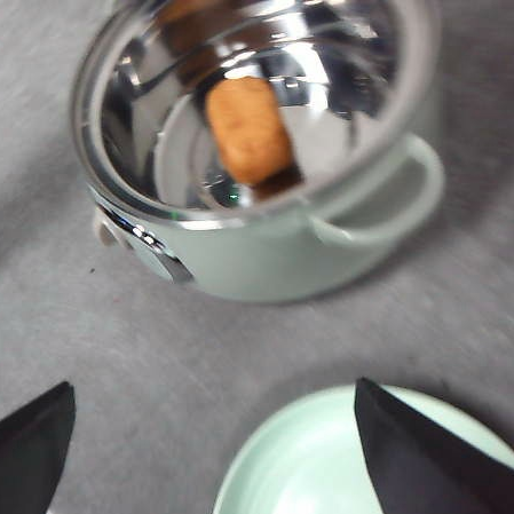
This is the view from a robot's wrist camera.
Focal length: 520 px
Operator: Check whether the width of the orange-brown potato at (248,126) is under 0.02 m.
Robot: No
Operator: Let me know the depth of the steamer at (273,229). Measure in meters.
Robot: 0.276 m.
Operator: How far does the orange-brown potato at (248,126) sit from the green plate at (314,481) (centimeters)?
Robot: ~23.3 cm
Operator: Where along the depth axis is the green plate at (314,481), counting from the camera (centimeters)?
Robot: Estimated at 32.9 cm.
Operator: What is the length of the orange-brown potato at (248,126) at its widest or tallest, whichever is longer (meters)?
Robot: 0.079 m or so.
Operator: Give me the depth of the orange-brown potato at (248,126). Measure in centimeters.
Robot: Estimated at 34.5 cm.
